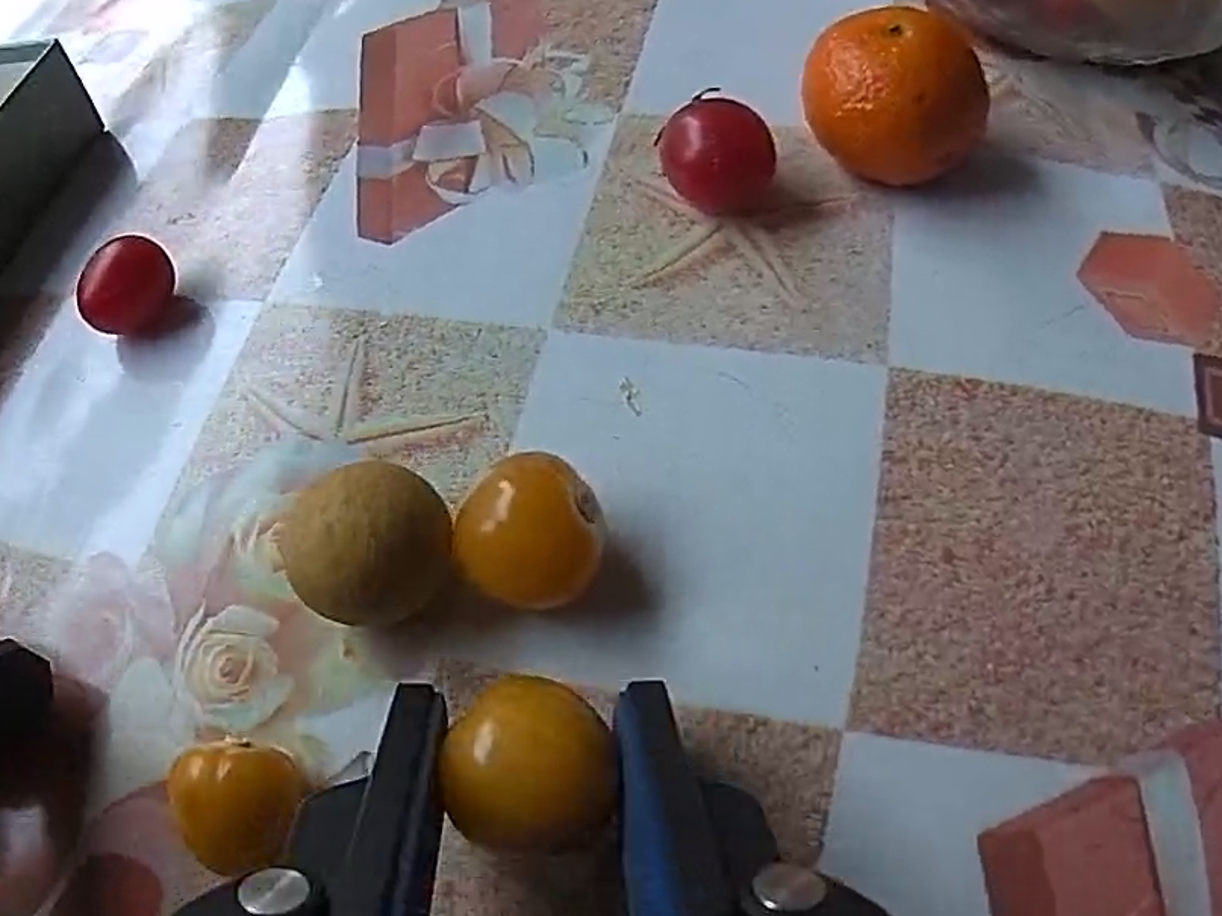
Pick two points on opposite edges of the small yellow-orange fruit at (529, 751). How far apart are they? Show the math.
True span ≈ 2.2 cm
Endpoints: (529, 676), (529, 853)
Span in pixels = 853 − 676 = 177 px
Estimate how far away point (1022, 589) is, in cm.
12.9
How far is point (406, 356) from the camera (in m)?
0.18
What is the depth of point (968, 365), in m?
0.15
